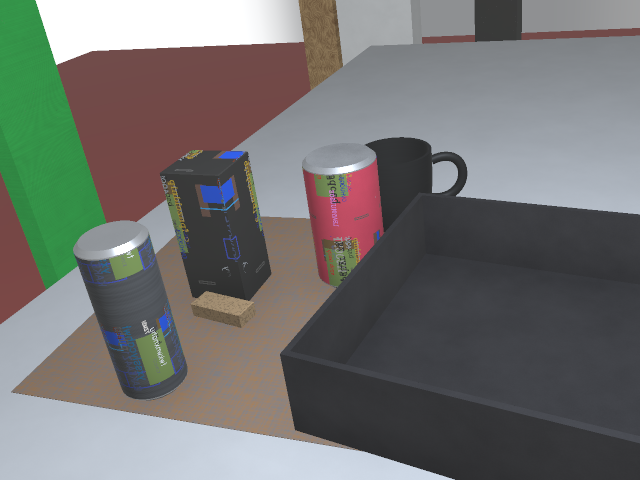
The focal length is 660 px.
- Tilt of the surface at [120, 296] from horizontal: 90°
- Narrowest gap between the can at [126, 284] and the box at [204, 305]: 5.7 cm
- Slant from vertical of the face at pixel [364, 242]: 0°
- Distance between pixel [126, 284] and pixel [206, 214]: 13.4 cm
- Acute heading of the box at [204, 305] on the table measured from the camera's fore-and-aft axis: 56°
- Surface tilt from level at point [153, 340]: 90°
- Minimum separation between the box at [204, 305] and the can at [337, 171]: 7.1 cm
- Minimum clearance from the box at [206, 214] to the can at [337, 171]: 4.8 cm
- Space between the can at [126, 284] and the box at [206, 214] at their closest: 8.7 cm
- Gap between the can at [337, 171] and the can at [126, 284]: 15.2 cm
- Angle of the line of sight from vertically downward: 62°
